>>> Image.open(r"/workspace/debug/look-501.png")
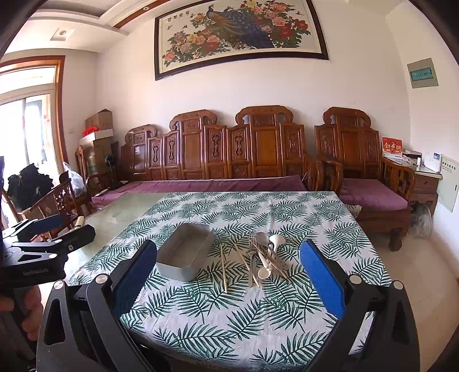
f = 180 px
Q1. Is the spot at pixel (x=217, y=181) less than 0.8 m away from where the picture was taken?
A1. no

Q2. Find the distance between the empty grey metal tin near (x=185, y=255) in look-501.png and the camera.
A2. roughly 0.52 m

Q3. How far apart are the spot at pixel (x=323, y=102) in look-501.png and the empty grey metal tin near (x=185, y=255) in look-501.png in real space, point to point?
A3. roughly 1.65 m

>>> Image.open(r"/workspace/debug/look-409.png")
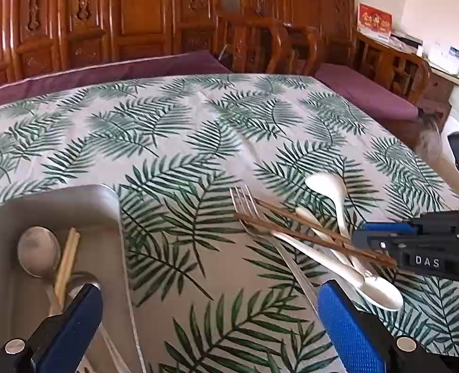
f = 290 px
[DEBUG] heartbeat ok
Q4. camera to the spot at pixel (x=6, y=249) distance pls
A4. roughly 0.20 m

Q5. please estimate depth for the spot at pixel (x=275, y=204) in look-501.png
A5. roughly 0.80 m

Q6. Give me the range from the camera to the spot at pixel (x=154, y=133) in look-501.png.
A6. roughly 1.79 m

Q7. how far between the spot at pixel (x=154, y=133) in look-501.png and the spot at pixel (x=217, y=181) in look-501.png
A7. roughly 0.96 m

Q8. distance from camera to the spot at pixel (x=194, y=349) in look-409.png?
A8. roughly 0.19 m

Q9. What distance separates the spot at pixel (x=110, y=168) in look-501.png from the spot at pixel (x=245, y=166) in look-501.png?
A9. roughly 1.58 m

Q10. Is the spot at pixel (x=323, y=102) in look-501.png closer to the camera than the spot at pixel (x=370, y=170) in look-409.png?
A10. no

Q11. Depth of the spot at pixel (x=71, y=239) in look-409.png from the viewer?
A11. roughly 0.24 m

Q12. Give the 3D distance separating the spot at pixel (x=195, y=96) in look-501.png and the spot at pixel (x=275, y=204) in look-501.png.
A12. roughly 1.41 m

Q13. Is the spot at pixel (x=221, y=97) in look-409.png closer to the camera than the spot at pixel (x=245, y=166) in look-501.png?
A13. yes

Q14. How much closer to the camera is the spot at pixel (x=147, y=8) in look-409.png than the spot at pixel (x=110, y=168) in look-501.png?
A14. 0.73 m

